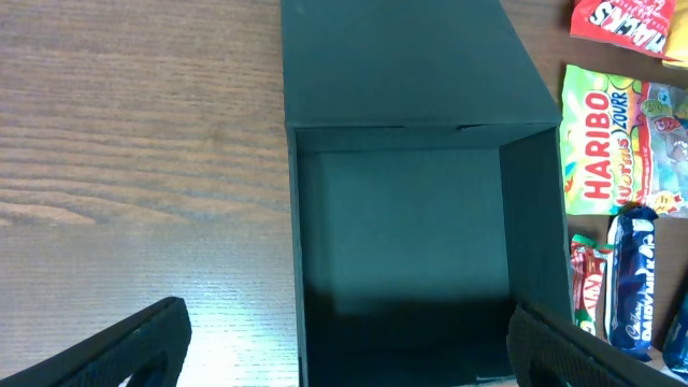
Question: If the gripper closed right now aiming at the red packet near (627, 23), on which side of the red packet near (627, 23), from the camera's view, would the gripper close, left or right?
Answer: left

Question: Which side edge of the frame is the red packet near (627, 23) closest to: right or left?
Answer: right

